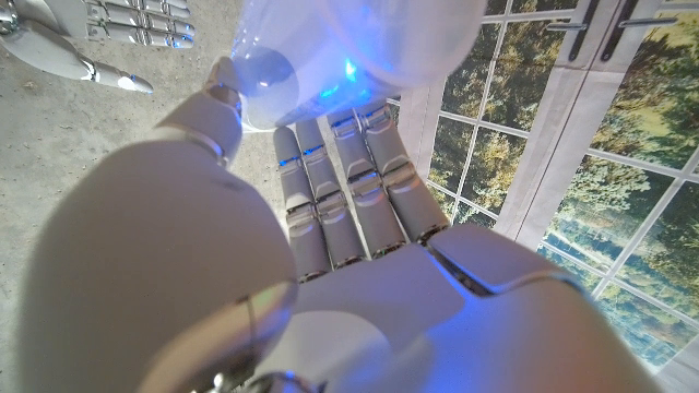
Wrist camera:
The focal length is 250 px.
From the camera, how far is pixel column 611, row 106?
Approx. 411 millimeters

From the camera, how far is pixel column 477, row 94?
Approx. 585 millimeters

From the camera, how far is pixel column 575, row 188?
Approx. 475 millimeters

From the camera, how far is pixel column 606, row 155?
Approx. 428 millimeters

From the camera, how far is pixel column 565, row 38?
Approx. 436 millimeters

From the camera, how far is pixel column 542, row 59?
Approx. 469 millimeters

